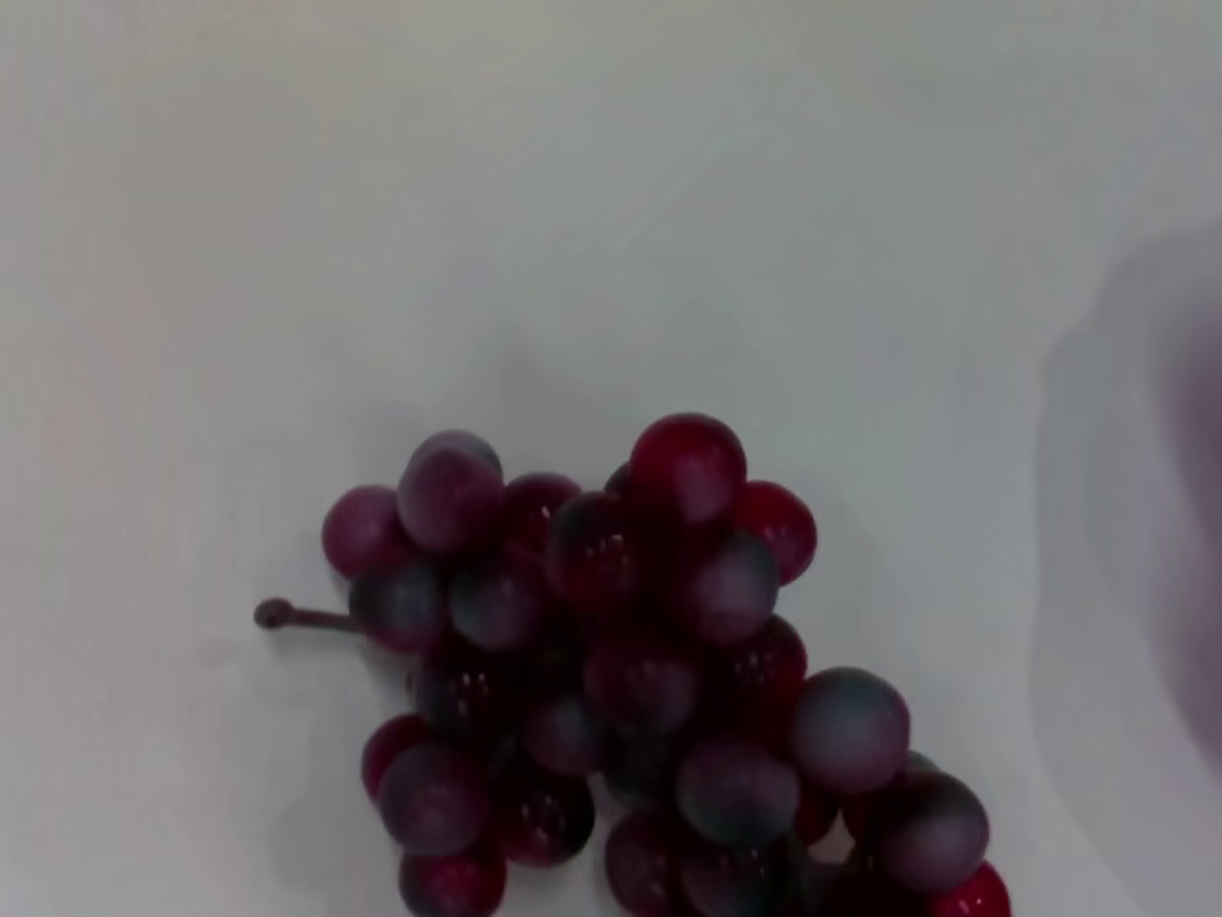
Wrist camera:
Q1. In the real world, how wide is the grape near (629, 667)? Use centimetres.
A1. About 2 cm.

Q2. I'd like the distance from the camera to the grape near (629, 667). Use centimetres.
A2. About 18 cm.

